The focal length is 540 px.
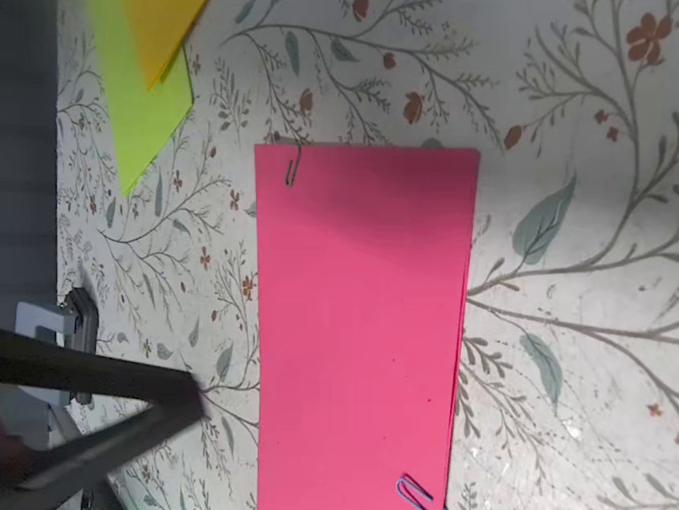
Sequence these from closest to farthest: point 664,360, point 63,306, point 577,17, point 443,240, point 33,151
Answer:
point 664,360, point 577,17, point 443,240, point 63,306, point 33,151

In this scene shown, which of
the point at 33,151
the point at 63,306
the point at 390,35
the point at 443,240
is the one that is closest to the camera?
the point at 443,240

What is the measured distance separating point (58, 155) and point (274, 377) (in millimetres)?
448

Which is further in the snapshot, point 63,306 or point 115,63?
point 63,306

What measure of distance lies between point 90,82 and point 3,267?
28.0cm

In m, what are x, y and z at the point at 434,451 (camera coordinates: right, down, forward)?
(0.039, 0.076, 0.214)

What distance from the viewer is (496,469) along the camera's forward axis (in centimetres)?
18.8

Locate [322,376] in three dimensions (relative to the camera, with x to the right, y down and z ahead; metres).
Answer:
(-0.006, 0.057, 0.277)

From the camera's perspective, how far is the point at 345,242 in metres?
0.261

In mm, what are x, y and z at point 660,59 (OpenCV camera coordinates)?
(90, -51, 141)

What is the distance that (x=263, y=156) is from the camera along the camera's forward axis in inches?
12.55

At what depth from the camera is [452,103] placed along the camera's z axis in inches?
8.09

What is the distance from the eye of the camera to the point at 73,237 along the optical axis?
62.3cm

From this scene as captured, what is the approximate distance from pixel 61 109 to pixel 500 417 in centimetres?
58.9

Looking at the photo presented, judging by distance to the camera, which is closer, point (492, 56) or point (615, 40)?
point (615, 40)

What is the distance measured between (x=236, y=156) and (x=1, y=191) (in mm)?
470

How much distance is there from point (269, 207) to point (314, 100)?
6.3 cm

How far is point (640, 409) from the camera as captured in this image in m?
0.144

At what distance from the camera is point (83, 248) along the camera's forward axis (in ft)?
1.968

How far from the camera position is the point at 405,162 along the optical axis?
22.7cm

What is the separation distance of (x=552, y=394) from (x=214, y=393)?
261mm

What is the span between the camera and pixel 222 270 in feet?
1.192
